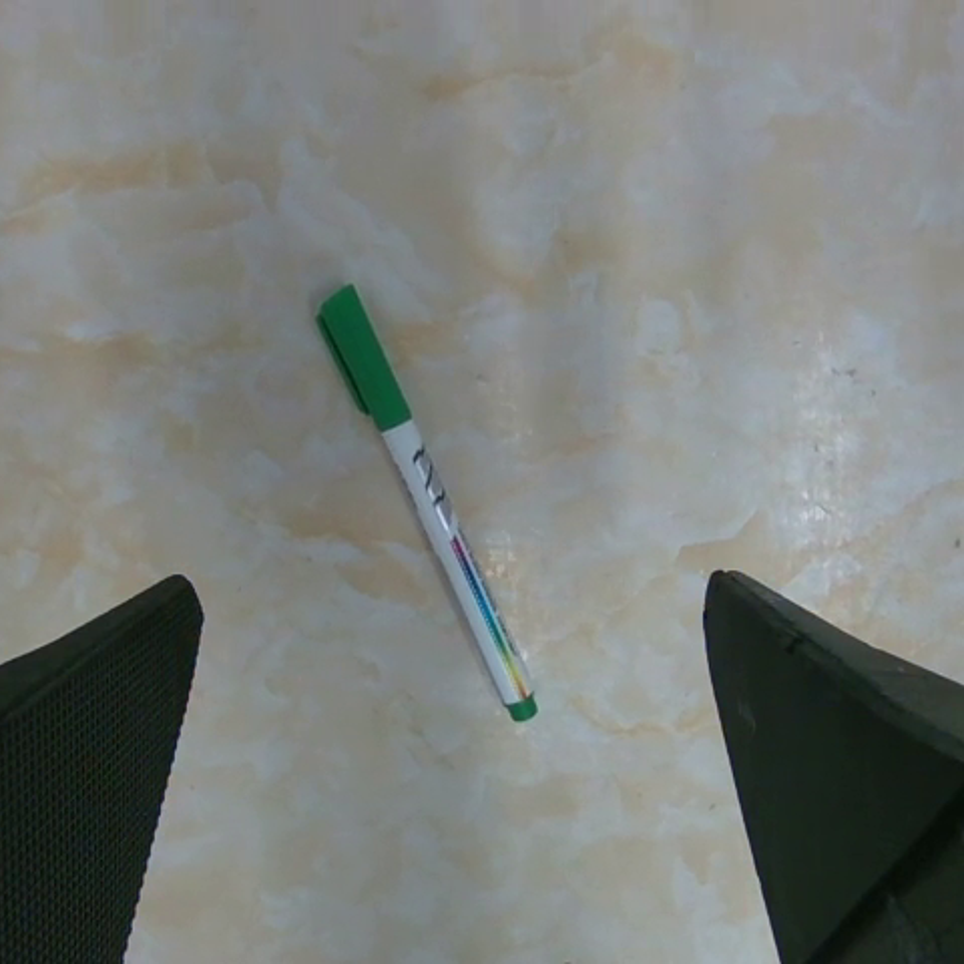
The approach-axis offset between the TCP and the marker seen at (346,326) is 11.4 centimetres.
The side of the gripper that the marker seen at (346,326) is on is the left.
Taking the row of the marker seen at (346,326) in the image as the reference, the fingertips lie below it.
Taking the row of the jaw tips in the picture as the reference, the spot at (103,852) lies below it.
